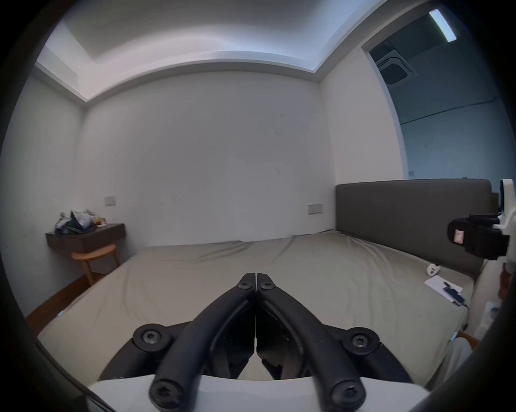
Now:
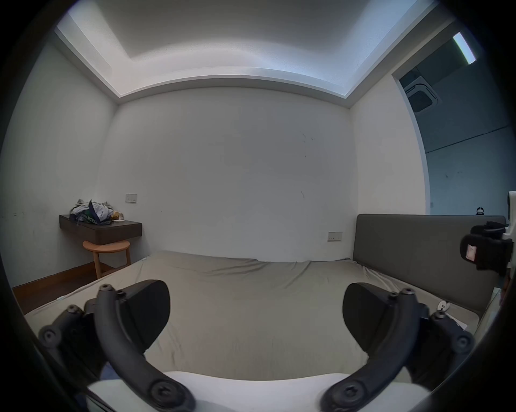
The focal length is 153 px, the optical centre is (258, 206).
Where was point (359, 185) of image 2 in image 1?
[334, 157]
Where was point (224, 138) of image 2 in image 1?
[193, 124]
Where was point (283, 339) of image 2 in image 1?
hidden
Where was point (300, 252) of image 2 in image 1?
[283, 228]
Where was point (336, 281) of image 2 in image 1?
[321, 253]
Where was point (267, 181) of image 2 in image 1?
[240, 162]
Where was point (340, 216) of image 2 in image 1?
[319, 189]
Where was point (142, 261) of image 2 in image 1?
[130, 260]
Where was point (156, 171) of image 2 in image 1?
[130, 169]
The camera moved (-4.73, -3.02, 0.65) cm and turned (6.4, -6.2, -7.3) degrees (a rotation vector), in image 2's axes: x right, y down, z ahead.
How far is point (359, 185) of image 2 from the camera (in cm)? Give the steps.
Match in image 1: (334, 157)
Lens distortion: too large to triangulate
Depth by eye ≈ 146.5 cm
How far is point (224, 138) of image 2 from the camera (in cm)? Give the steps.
Match in image 1: (193, 124)
Lens distortion: too large to triangulate
Depth by eye ≈ 138.4 cm
